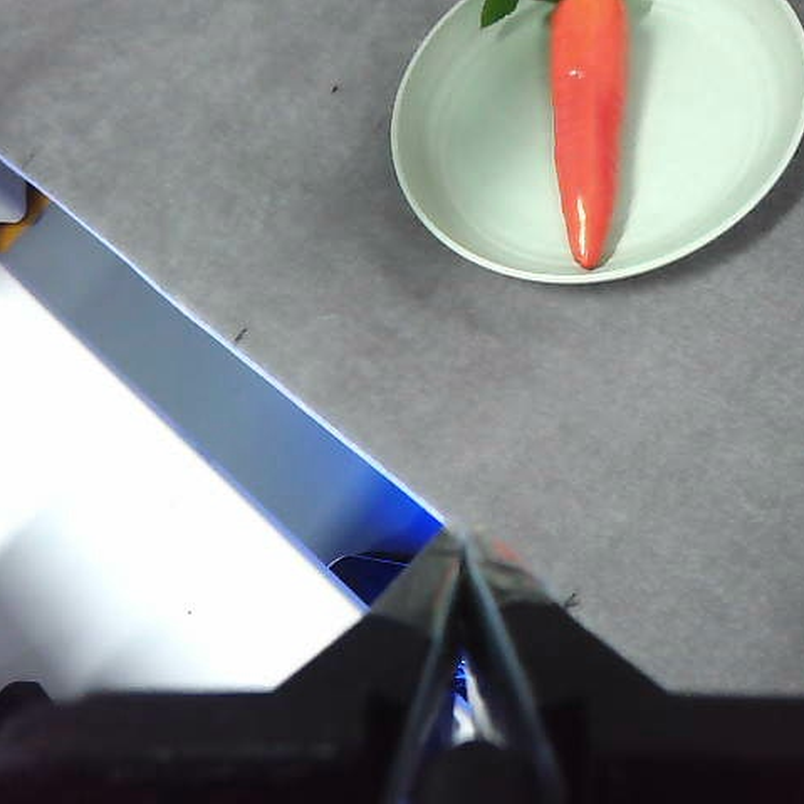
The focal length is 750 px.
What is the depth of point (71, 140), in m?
0.48
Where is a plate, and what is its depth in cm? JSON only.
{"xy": [469, 158], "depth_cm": 40.0}
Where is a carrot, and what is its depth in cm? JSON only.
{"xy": [586, 116], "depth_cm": 34.9}
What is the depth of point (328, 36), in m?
0.46
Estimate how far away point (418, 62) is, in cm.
39.7
